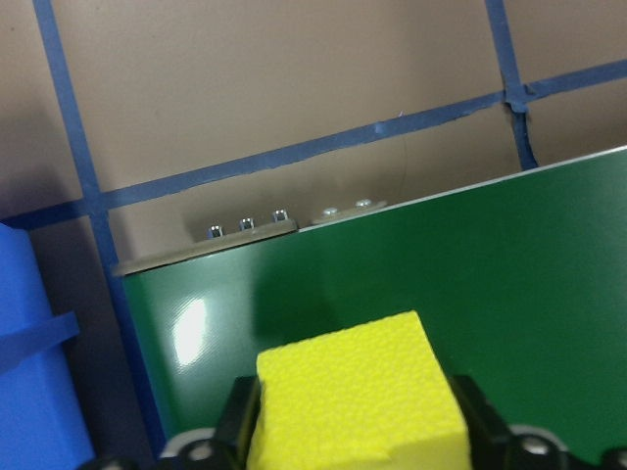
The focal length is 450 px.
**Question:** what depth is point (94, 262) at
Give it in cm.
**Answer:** 26.5

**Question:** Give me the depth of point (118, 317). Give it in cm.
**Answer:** 26.6

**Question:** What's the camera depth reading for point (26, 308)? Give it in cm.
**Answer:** 23.7

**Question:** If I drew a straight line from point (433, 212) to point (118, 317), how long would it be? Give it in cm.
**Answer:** 19.1

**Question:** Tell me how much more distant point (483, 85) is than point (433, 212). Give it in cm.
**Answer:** 7.6

